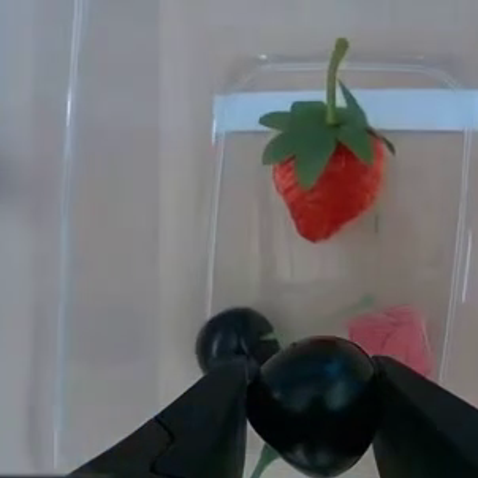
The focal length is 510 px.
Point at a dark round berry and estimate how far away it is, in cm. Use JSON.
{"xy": [311, 402], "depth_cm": 8.7}
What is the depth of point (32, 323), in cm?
18.6
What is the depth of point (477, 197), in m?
0.15
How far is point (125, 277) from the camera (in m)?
0.18
